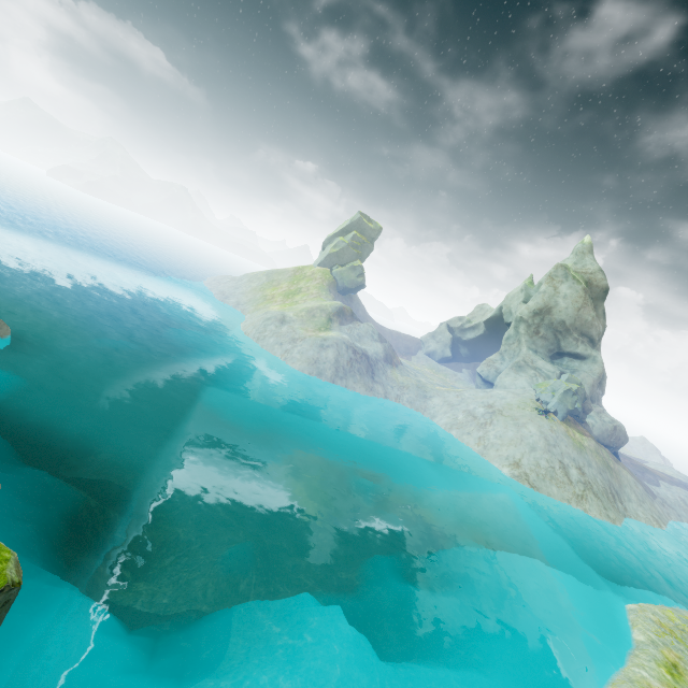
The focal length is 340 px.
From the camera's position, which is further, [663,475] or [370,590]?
[663,475]

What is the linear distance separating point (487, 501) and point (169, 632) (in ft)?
91.5

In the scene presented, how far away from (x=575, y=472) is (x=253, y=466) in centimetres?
3316

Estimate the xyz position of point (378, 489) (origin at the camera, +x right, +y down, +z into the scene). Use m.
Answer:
(3.01, 12.56, 29.67)

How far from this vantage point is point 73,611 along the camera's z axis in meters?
10.2

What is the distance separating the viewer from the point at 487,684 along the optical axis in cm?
1238

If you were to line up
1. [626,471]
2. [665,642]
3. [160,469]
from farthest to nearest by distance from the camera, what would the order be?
1. [626,471]
2. [160,469]
3. [665,642]

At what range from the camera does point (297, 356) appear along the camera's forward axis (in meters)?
40.3

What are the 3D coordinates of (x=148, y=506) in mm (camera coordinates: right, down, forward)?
(-12106, 10105, 21344)

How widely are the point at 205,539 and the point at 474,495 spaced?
79.1ft

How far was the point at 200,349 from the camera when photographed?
43156 mm

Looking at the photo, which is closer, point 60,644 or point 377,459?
point 60,644

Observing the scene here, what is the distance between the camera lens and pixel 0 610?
21.6ft

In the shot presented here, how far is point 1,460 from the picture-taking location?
53.5ft

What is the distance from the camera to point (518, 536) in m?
29.9

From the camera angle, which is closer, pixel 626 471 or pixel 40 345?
pixel 40 345

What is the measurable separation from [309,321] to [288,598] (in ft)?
116

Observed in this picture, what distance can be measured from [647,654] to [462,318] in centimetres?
6149

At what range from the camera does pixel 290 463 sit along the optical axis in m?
30.3

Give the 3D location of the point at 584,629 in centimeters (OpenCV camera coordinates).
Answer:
(1268, 1506, 1816)

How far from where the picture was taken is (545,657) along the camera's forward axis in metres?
15.3

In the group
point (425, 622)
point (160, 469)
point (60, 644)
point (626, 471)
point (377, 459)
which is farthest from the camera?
point (626, 471)

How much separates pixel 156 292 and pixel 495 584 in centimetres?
6190
